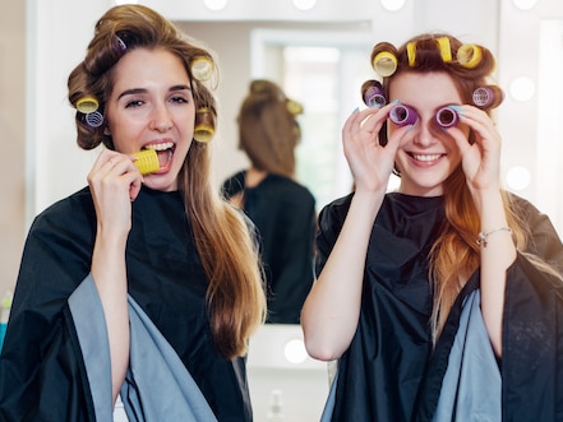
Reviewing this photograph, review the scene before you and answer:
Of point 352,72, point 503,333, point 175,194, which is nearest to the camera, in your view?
point 503,333

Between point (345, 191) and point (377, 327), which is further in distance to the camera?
point (345, 191)

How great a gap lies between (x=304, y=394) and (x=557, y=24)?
1.11 metres

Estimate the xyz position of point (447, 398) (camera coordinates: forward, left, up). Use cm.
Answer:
(135, -26, -30)

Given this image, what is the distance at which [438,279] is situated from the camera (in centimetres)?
141

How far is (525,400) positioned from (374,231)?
14.7 inches

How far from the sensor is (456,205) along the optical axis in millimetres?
1466

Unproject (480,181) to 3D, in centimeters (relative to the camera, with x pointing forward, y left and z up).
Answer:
(135, -32, 5)

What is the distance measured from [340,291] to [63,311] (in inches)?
17.7

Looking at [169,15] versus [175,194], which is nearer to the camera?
[175,194]

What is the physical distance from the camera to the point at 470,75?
1422 mm

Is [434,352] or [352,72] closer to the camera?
[434,352]

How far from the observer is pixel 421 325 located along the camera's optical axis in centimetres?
140

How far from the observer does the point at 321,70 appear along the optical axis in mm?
2086

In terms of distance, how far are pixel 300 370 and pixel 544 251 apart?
91cm

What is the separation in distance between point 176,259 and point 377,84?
0.47 meters

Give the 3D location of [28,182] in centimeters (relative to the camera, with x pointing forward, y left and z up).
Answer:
(218, 65, 7)

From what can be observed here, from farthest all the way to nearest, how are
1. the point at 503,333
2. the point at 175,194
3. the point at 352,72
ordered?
the point at 352,72 → the point at 175,194 → the point at 503,333

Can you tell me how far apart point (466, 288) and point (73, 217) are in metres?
0.67

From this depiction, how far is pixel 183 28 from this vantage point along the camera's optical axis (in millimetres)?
2143

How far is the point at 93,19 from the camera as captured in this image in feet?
7.11

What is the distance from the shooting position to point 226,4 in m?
2.12

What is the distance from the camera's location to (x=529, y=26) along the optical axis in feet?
6.71
